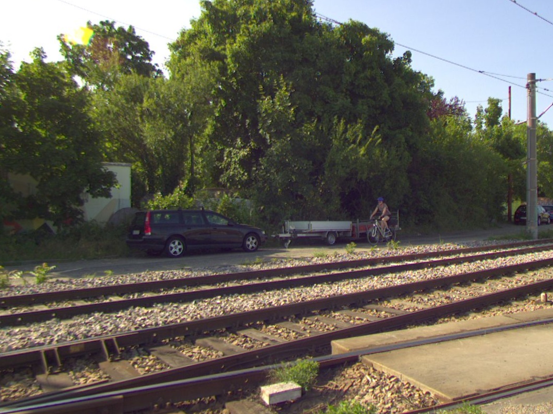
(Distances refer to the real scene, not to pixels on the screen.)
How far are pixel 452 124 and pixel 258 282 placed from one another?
25.8 metres

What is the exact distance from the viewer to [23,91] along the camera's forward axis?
17.1 m

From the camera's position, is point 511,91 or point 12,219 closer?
point 12,219

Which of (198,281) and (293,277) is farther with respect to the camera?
(293,277)

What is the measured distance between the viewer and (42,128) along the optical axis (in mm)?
17653

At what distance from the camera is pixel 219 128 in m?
27.6

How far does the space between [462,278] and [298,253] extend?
290 inches

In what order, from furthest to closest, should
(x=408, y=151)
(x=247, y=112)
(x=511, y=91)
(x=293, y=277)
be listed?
1. (x=511, y=91)
2. (x=408, y=151)
3. (x=247, y=112)
4. (x=293, y=277)

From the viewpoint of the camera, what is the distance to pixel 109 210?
2050 cm

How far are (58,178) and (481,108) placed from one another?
3308 cm

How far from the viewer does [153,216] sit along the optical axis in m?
15.9

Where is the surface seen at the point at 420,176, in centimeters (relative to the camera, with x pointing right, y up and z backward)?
(795, 165, -2821)

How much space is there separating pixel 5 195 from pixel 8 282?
21.7 feet

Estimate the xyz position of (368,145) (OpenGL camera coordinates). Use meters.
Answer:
(3.96, 2.56, -22.14)

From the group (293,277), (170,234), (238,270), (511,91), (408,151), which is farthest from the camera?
(511,91)

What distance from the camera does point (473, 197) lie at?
31.0 metres

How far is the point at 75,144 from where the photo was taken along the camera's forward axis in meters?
17.1

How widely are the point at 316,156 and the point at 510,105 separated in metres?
22.4

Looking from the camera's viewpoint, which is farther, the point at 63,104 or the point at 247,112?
the point at 247,112

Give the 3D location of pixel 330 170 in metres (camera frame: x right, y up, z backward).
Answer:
(2.33, 1.50, -22.13)

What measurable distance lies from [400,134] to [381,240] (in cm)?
673

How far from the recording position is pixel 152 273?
1263 cm

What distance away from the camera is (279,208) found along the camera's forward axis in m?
22.5
